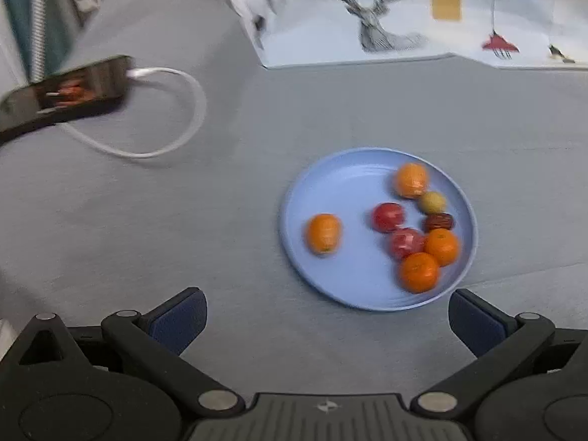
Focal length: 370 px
Suppose the robot wants the others at pixel x=420, y=271 dead centre in its view. Should it rotate the camera left or right?
Right.

The grey cloth at pixel x=91, y=228 lands on which side, left or right, if the image is flipped side-to-side?
Right.

